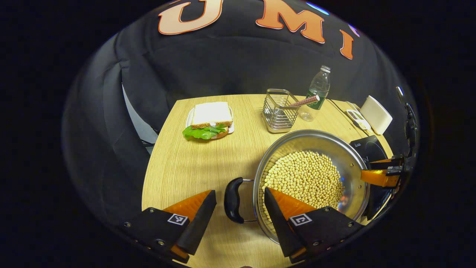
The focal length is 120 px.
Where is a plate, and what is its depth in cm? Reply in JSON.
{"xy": [232, 129], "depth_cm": 28.2}
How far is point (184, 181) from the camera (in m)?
0.194
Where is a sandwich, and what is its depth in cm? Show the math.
Position in the image: (212, 119)
Endpoints: (191, 122), (232, 118)
Apparent size = sqrt((232 - 191)**2 + (122 - 118)**2) = 41 px
Real size ~ 9.0 cm
Distance = focal length * real size / apparent size = 120 * 9.0 / 41 = 26.3 cm
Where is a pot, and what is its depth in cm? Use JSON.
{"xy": [308, 140], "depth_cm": 21.6}
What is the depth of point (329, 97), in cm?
52.9
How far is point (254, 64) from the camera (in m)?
0.404
